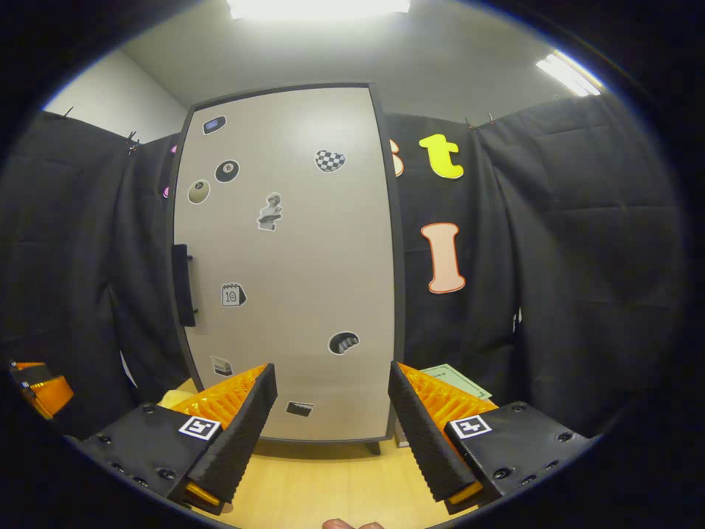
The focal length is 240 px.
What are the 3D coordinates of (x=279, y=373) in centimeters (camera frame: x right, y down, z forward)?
(-11.8, 20.7, 33.9)

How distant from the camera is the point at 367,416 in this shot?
354 millimetres

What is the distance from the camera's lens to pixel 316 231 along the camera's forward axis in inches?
12.99

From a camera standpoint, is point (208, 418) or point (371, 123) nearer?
point (208, 418)

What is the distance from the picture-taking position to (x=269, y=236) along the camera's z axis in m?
0.33

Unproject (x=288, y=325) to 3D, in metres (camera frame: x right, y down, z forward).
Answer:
(-0.096, 0.104, 0.335)

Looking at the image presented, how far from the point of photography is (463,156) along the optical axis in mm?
881

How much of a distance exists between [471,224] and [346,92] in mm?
780

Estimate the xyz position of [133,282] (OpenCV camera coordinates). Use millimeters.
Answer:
(-871, 75, 632)

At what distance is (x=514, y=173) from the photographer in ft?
2.57

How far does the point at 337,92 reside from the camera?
0.32 metres

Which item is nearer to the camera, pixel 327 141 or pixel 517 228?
pixel 327 141

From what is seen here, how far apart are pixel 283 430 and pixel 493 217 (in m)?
1.08

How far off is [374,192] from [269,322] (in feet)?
0.90

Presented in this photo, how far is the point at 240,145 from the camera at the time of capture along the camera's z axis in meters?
0.31

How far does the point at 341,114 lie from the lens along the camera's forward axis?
1.056ft

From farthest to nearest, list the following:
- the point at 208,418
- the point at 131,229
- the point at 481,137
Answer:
the point at 481,137 > the point at 131,229 > the point at 208,418

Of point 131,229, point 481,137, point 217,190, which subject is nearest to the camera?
point 217,190

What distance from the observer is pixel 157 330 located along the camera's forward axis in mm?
653

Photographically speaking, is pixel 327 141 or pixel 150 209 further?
pixel 150 209

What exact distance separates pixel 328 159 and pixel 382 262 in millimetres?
194

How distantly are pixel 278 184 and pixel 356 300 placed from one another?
0.23 meters

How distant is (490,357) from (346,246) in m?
0.98
